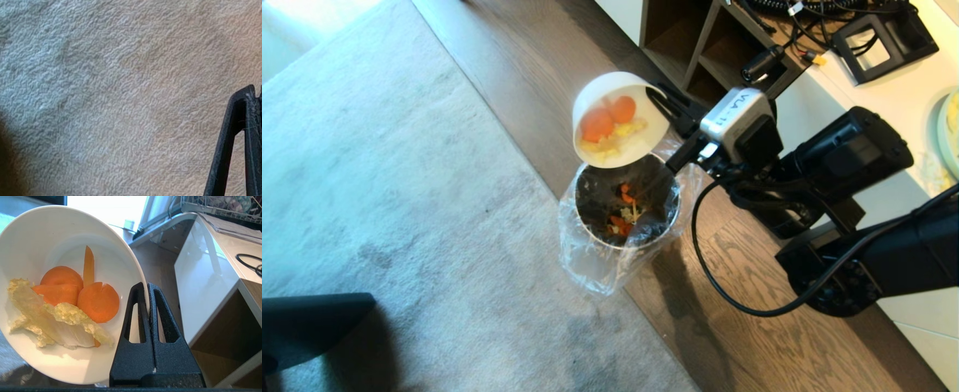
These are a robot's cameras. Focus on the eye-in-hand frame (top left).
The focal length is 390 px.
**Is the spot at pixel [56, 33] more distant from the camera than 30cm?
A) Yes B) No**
A

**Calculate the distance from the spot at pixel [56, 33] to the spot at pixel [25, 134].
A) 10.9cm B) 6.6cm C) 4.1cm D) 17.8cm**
D

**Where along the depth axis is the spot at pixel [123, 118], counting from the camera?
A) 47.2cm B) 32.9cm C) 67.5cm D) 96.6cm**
C

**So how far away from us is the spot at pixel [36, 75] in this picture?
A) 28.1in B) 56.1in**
A

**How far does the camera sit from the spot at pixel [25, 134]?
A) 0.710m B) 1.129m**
A

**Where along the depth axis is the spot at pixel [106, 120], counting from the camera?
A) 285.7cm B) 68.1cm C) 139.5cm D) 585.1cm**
B

